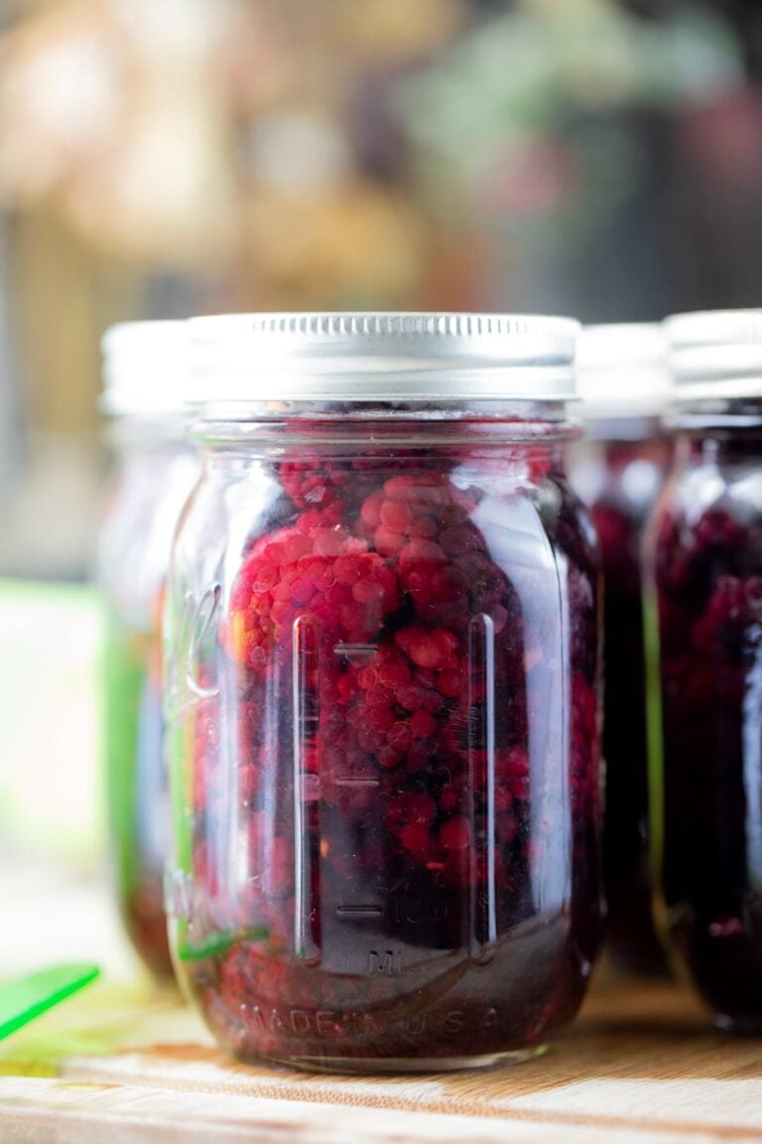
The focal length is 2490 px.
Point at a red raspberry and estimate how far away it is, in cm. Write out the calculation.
Location: (308, 592)
Opposite edges: (230, 617), (387, 569)
Size in the image = sqrt((387 - 230)**2 + (617 - 569)**2) = 164 px
Actual size ~ 2.9 cm
Distance from the camera = focal length * actual size / size in the image = 2490 * 2.9 / 164 = 44.0 cm
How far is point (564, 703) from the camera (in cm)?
46.1
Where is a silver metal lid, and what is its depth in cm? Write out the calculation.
Location: (380, 358)
Opposite edges: (192, 358), (572, 355)
Size in the image = sqrt((572 - 192)**2 + (358 - 355)**2) = 380 px
Actual size ~ 6.8 cm
Distance from the camera = focal length * actual size / size in the image = 2490 * 6.8 / 380 = 44.6 cm
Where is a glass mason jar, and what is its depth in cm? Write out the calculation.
Location: (383, 692)
Opposite edges: (383, 315), (389, 1064)
Size in the image = sqrt((389 - 383)**2 + (1064 - 315)**2) = 749 px
Actual size ~ 13.5 cm
Distance from the camera = focal length * actual size / size in the image = 2490 * 13.5 / 749 = 44.9 cm
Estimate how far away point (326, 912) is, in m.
0.445
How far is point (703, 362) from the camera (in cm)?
47.8
